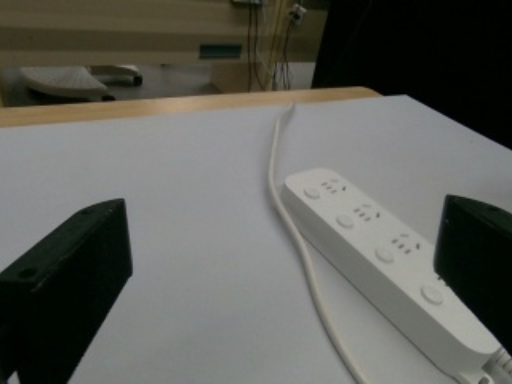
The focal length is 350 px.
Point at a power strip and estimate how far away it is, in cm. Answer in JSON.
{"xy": [376, 252], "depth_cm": 26.4}
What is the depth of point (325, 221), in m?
0.286
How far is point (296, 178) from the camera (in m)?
0.331
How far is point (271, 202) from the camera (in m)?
0.344
